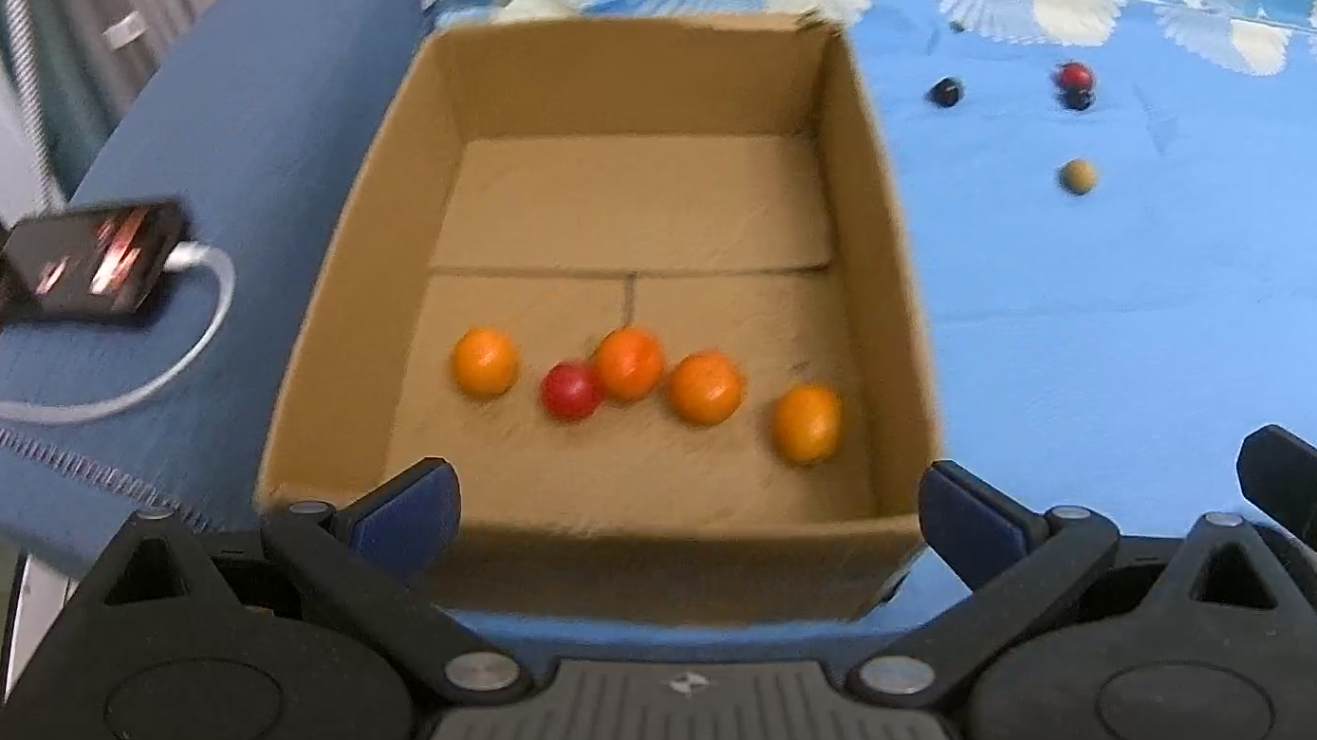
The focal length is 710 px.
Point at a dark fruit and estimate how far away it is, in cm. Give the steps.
Location: (567, 391)
Opposite edges: (556, 364), (583, 419)
Size in the image = √((583 - 556)² + (419 - 364)²) = 61 px
Actual size ≈ 3.2 cm
Depth = focal length × actual size / size in the image = 710 × 3.2 / 61 = 37.2 cm
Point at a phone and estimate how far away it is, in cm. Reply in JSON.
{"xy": [93, 263], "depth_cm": 27.2}
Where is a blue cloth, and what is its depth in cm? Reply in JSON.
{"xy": [256, 121], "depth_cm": 38.4}
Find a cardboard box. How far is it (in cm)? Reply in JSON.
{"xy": [557, 181], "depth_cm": 49.3}
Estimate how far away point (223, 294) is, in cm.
27.4
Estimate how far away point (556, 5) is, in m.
0.681
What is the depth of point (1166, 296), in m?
0.447
